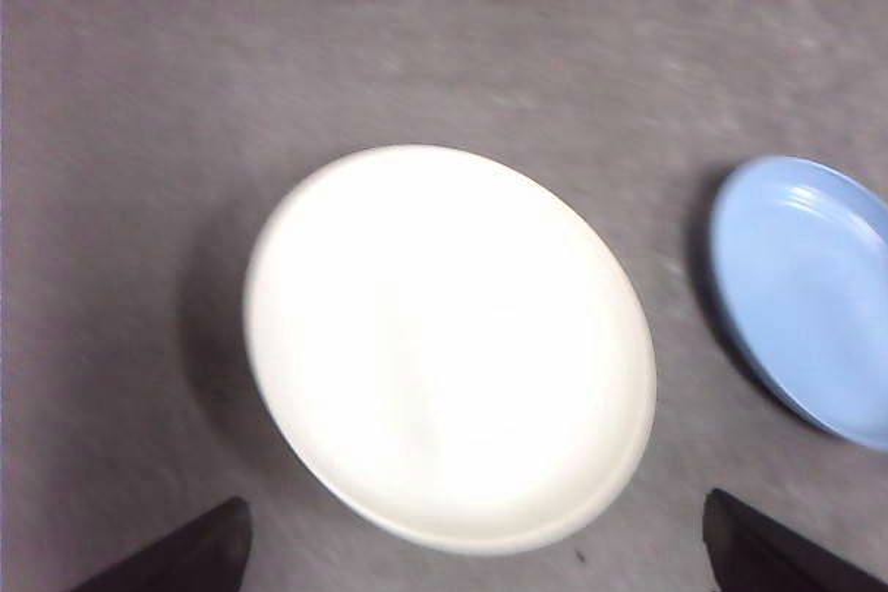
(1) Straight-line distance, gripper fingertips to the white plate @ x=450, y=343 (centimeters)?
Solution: That's about 22.3 cm.
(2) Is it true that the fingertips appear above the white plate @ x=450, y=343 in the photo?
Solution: No.
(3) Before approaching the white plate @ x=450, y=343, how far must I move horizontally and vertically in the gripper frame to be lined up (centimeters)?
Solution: It's 1.6 cm to the left and 4.5 cm down in the gripper's frame.
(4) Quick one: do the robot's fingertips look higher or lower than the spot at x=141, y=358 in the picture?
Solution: In the picture, the robot's fingertips appear lower than the spot at x=141, y=358.
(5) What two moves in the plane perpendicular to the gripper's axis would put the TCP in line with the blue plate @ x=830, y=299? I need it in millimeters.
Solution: To center the blue plate @ x=830, y=299 on the tool axis, the gripper moves 236 mm to the right and 54 mm down.
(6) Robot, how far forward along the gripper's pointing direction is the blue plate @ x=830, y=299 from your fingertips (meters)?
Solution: Something like 0.332 m.
